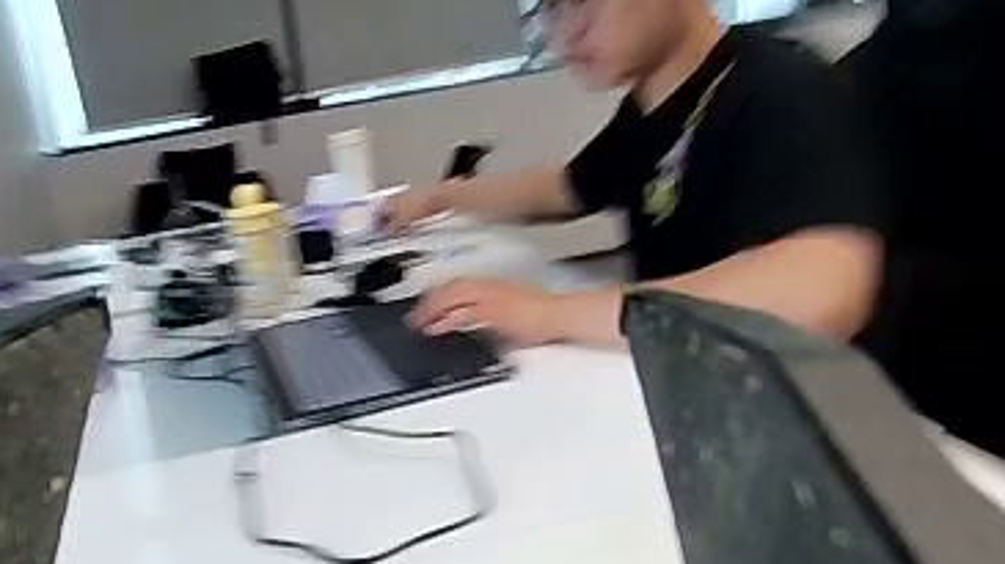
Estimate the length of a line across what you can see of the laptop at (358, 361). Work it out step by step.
Actual size ≈ 24.0 cm
Endpoints: (262, 382), (480, 335)
Size in the image = √((480 − 262)² + (382 − 335)²) = 223 px
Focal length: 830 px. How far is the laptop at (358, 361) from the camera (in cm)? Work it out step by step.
Distance from the camera = focal length × actual size / size in the image = 830 × 24.0 / 223 = 89.3 cm
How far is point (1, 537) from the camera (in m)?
0.08
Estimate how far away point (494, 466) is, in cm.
63.5
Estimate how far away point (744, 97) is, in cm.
90.1
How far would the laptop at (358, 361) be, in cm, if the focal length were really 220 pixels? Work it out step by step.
Distance from the camera = focal length × actual size / size in the image = 220 × 24.0 / 223 = 23.7 cm
